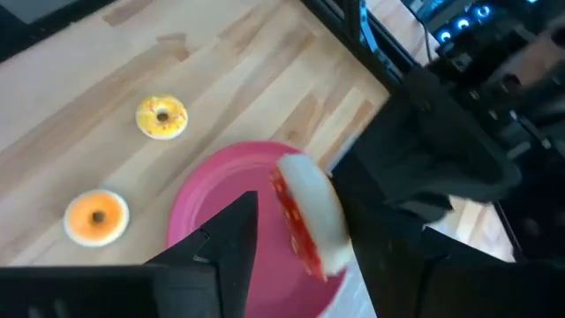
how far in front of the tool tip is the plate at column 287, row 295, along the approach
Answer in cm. 14 centimetres
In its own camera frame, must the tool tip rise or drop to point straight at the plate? down
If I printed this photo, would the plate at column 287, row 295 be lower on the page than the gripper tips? yes
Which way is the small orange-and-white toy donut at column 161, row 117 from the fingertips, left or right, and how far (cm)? 13 centimetres left
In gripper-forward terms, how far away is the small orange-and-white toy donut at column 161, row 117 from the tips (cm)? 19 centimetres
